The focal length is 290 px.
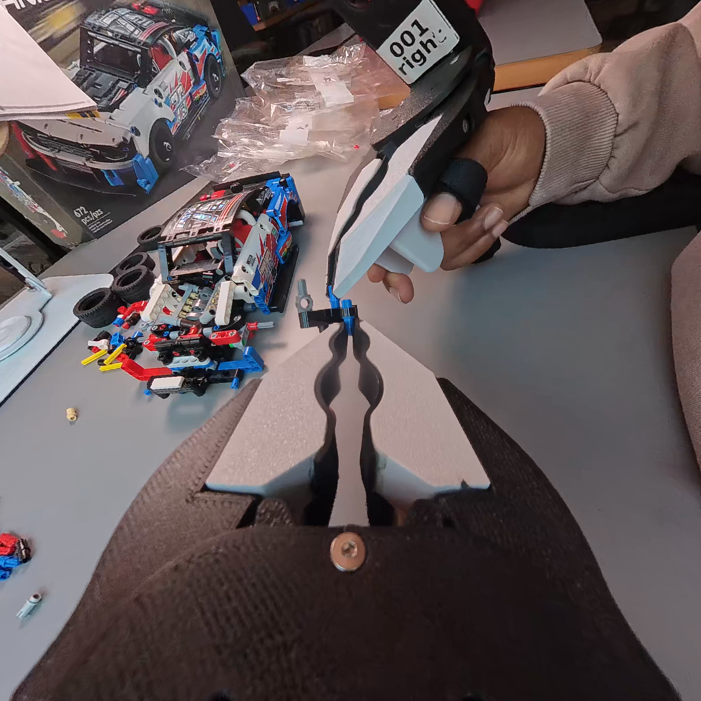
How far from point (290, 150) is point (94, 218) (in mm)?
328

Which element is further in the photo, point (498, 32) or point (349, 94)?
point (498, 32)

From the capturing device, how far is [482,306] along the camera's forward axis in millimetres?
227

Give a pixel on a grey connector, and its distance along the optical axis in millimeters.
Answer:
(303, 298), 150 millimeters

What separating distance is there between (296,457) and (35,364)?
0.389 metres

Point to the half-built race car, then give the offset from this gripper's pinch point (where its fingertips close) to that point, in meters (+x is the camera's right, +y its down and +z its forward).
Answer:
(235, 258), offset (-0.098, -0.064, 0.099)

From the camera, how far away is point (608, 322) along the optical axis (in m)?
0.195

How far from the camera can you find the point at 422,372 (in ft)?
0.322

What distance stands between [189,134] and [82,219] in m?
0.228

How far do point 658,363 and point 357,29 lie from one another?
26.1 centimetres

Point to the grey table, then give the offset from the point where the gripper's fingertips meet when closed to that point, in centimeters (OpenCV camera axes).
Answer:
(531, 379), offset (11.3, 3.3, 3.1)

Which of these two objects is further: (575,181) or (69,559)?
(575,181)

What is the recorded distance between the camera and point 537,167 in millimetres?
192

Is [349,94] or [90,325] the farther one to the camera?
[349,94]

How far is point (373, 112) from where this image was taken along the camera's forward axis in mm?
456

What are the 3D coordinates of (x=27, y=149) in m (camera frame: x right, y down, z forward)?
(-0.426, -0.265, 0.388)

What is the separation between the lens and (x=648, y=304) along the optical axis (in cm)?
19.6

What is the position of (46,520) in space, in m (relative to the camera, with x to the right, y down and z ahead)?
(-0.206, 0.115, 0.199)

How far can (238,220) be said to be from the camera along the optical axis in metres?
0.280

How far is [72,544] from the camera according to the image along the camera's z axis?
18.5 cm
